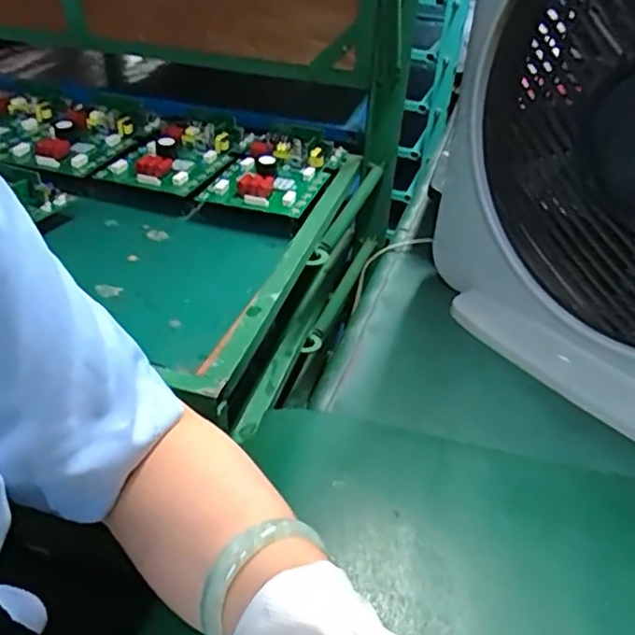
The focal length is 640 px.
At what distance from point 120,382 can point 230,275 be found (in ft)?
1.016

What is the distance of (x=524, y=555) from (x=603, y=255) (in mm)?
226

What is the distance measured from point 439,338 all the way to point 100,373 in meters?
0.320

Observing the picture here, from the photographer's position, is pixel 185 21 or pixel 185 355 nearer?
pixel 185 355

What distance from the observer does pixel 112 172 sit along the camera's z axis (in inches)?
29.45

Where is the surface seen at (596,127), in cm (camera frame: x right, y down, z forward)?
(19.3, -13.1, 44.0)

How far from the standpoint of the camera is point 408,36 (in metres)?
0.771

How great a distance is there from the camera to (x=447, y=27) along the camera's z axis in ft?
4.222

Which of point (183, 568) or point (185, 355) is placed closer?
point (183, 568)

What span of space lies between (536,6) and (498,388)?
28.5 cm

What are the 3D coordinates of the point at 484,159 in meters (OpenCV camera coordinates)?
(0.140, -0.133, 0.533)

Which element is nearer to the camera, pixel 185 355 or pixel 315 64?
pixel 185 355

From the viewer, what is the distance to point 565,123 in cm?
45.9

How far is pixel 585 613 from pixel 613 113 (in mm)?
313

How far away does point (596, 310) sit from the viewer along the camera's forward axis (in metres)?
0.506

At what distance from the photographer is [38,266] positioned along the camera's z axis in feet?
0.971

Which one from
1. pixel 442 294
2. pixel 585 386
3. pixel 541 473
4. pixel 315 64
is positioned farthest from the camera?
pixel 315 64

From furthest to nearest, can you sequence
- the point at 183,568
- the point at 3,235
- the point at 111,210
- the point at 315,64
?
the point at 315,64 > the point at 111,210 > the point at 183,568 > the point at 3,235

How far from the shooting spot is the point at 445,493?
1.386ft

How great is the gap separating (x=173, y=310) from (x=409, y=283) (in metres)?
0.229

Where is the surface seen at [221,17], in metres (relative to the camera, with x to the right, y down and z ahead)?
(-0.115, -0.361, 0.765)

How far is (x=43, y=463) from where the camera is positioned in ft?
1.008

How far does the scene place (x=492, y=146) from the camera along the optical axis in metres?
0.520
